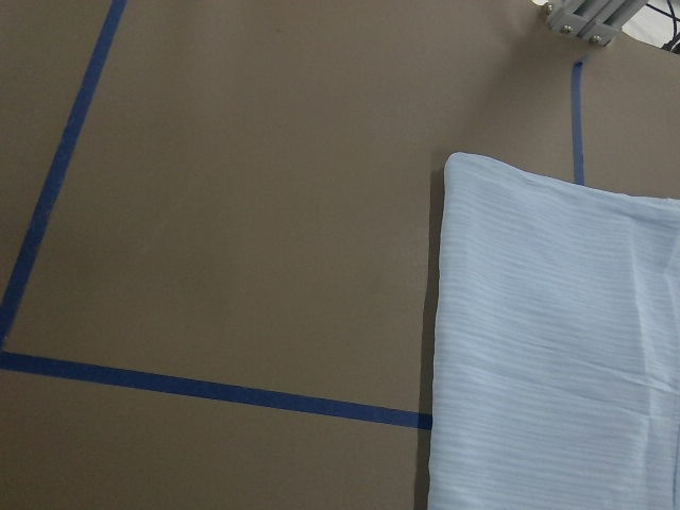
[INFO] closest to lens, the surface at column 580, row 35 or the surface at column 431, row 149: the surface at column 431, row 149
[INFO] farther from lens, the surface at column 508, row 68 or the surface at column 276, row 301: the surface at column 508, row 68
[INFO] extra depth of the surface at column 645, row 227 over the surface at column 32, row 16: 3.0 inches
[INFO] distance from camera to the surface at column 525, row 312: 14.8 inches
